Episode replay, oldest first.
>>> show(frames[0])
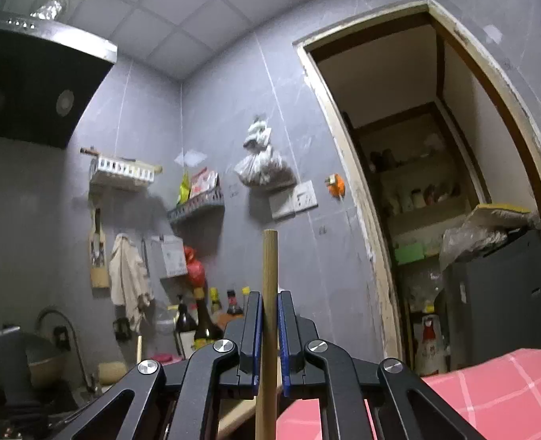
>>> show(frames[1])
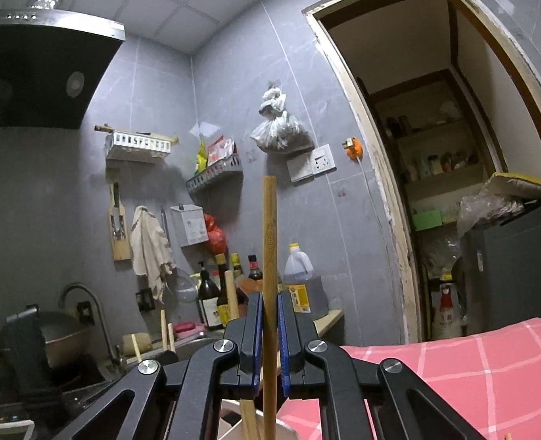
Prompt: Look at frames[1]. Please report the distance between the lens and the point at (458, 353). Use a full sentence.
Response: The distance from the camera to the point at (458, 353) comes out to 25.3 centimetres.

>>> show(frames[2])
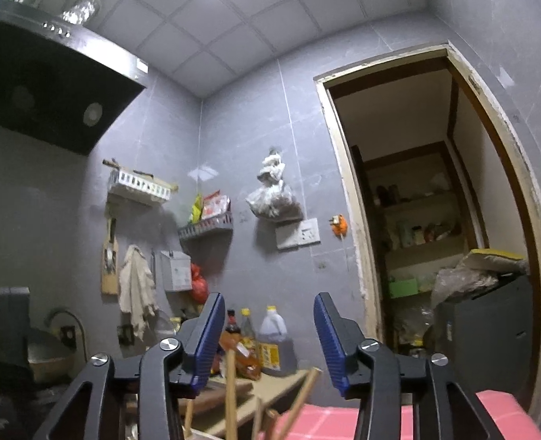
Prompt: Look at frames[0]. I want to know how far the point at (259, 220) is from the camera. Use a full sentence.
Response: Along the camera's viewing axis, the point at (259, 220) is 90.7 centimetres out.

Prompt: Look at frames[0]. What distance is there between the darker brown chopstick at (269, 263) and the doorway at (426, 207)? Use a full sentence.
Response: The distance from the darker brown chopstick at (269, 263) to the doorway at (426, 207) is 200.7 centimetres.

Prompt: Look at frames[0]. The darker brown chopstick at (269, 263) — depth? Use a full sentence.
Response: The z-distance from the camera to the darker brown chopstick at (269, 263) is 13.3 centimetres.

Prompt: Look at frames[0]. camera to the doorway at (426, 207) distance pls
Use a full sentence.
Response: The camera is separated from the doorway at (426, 207) by 168.3 centimetres.

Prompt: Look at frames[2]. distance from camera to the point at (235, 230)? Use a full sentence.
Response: Looking through the camera, the point at (235, 230) is about 106.6 centimetres away.

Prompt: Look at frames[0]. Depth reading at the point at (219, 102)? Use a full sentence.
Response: From the lens, the point at (219, 102) is about 112.0 centimetres away.

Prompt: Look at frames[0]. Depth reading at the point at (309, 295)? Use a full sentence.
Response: The scene depth at the point at (309, 295) is 76.9 centimetres.

